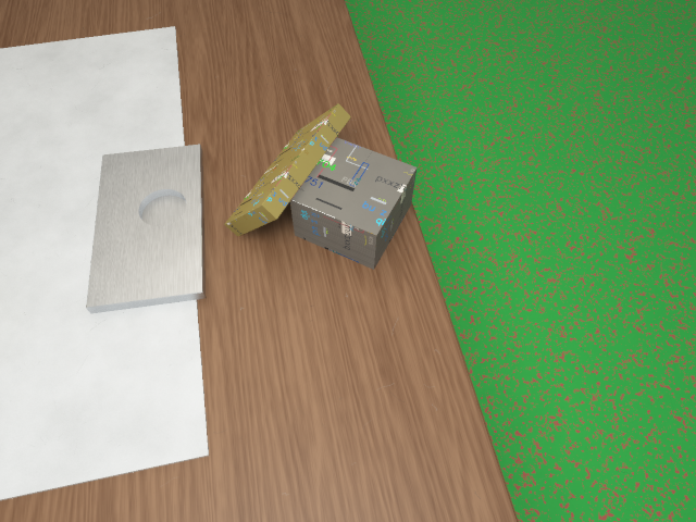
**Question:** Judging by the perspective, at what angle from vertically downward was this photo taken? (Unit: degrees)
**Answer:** 32°

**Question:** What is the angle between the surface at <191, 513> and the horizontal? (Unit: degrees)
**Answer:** 0°

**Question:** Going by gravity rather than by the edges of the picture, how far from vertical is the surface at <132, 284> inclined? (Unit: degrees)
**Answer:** 90°

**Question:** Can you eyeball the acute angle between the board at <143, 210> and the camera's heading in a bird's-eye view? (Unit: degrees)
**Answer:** 9°

